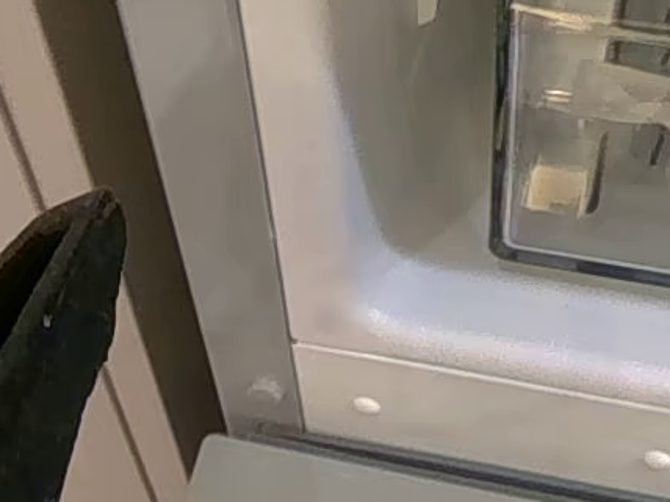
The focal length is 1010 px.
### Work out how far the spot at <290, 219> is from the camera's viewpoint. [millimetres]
247 mm, roughly.

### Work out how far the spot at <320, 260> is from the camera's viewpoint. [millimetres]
254 mm, roughly.

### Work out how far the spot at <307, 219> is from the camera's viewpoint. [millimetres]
245 mm, roughly.

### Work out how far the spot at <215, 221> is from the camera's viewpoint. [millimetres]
254 mm, roughly.

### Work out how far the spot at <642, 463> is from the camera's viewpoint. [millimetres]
271 mm, roughly.

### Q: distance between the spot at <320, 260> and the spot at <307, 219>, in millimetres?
roughly 13 mm

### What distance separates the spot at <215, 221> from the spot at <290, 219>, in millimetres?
Approximately 20 mm.

